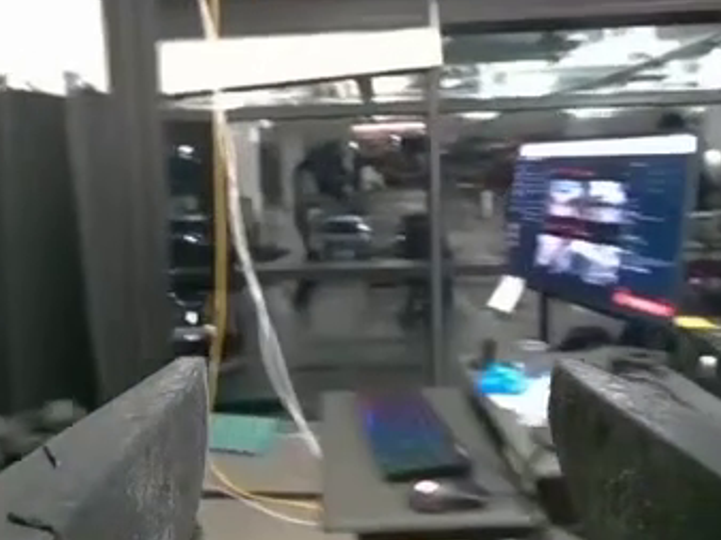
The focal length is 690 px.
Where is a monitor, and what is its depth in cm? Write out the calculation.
Location: (602, 191)
Opposite edges: (586, 306), (610, 139)
Apparent size = √((610 − 586)² + (306 − 139)²) = 169 px
Physical size ≈ 29.9 cm
Depth = focal length × physical size / apparent size = 690 × 29.9 / 169 = 122.1 cm
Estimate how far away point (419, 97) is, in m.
3.35
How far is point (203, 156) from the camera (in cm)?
331.7
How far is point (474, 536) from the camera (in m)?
1.06
